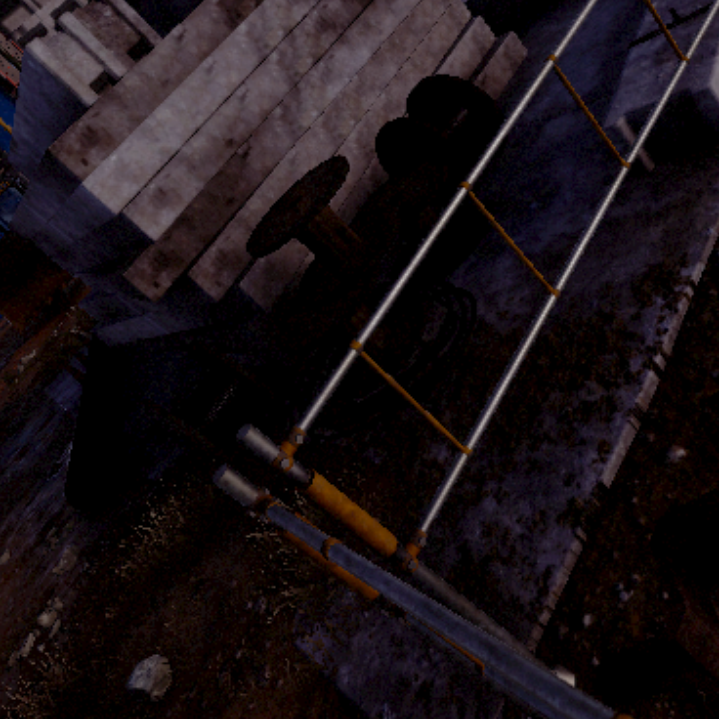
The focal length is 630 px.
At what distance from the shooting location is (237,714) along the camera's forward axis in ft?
10.0

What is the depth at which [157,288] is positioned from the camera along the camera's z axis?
171 inches

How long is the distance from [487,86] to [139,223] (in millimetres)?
3588

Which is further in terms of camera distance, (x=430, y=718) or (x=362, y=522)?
(x=430, y=718)

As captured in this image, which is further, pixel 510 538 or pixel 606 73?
pixel 606 73

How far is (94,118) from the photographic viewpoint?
3923 mm

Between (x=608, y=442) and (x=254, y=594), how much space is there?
78.8 inches

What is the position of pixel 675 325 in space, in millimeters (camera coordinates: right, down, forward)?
(1342, -167, 2739)

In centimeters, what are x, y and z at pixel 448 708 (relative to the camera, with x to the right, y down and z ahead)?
(30, 119, 240)

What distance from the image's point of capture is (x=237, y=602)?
354cm

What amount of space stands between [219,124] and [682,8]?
3.09 m

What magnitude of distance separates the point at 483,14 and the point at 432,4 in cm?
199

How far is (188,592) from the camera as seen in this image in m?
3.86

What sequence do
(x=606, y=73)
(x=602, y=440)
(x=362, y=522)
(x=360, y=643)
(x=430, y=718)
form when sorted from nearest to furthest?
(x=362, y=522)
(x=430, y=718)
(x=602, y=440)
(x=360, y=643)
(x=606, y=73)

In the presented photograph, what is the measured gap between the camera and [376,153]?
5.19 m

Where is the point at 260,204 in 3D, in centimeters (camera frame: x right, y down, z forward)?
(-75, -119, 458)

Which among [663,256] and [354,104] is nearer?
[663,256]

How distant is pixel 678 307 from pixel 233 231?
9.69ft

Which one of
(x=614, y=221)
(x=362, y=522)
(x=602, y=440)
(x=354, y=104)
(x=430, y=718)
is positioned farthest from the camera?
(x=354, y=104)

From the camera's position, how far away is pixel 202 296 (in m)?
4.49

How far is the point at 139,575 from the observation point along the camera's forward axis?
4.27 metres

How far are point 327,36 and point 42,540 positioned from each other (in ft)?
18.0

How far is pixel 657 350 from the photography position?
270cm
